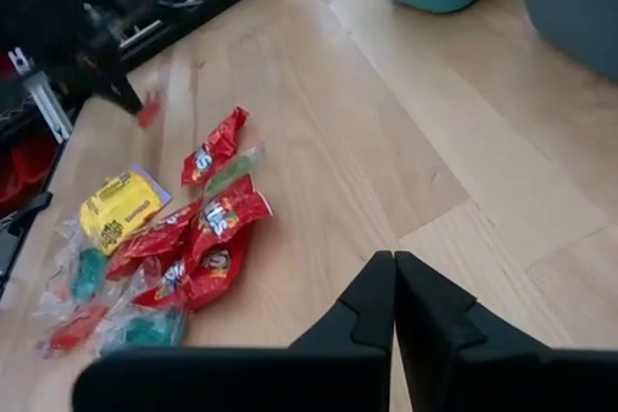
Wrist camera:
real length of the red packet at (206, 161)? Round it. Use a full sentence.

The length of the red packet at (206, 161) is about 3 in.

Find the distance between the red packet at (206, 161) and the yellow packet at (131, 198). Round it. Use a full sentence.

A straight line from the red packet at (206, 161) to the yellow packet at (131, 198) would be 3 in long.

